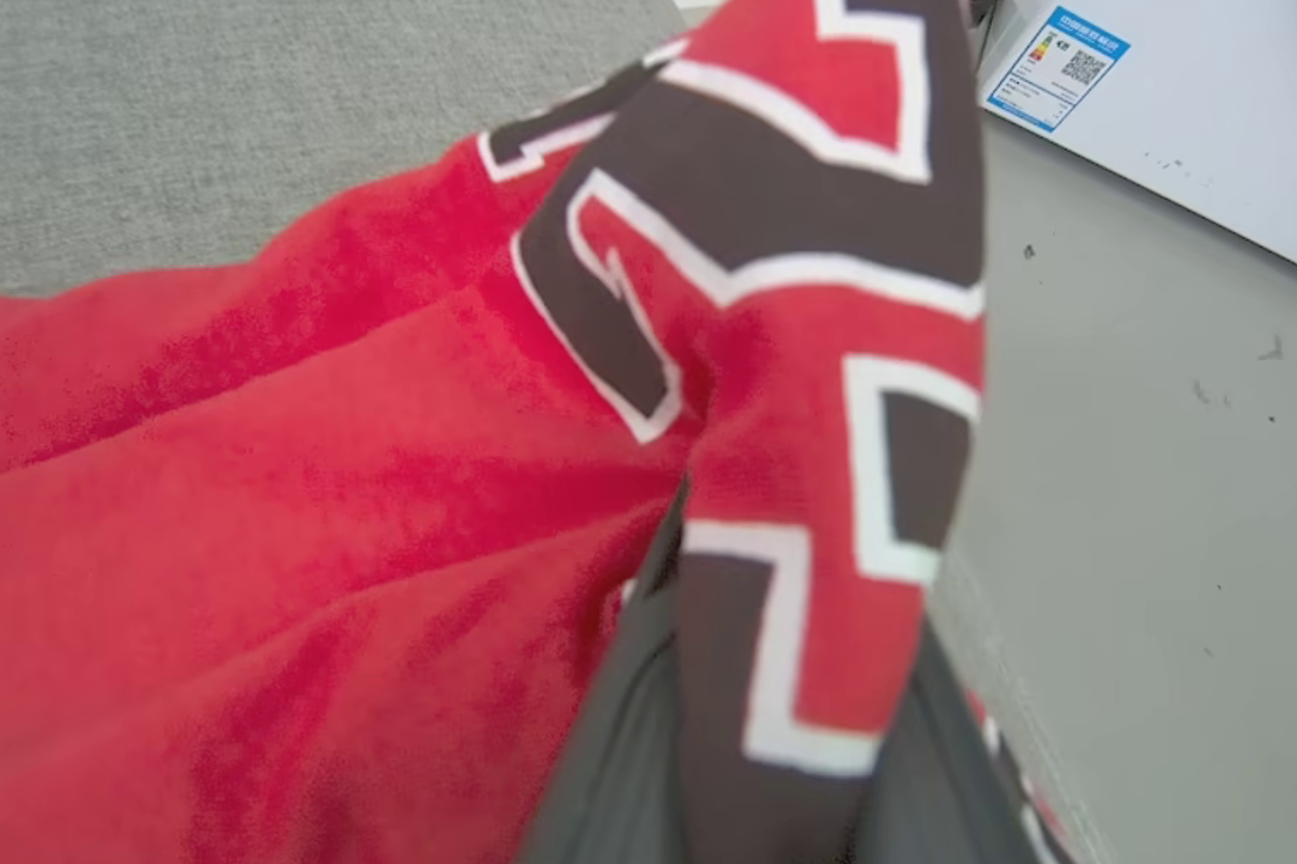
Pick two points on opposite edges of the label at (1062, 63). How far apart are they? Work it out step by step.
Real size ≈ 9.8 cm
Edge pixels: (1021, 116), (1093, 25)
Size in pixels = √((1093 - 1021)² + (116 - 25)²) = 116 px
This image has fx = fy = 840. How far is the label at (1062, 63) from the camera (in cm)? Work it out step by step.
Depth = focal length × real size / size in pixels = 840 × 9.8 / 116 = 71.0 cm
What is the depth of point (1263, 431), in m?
0.69
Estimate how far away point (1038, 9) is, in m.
0.69
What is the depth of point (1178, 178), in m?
0.78
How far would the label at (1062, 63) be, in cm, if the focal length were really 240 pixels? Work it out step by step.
Depth = focal length × real size / size in pixels = 240 × 9.8 / 116 = 20.3 cm
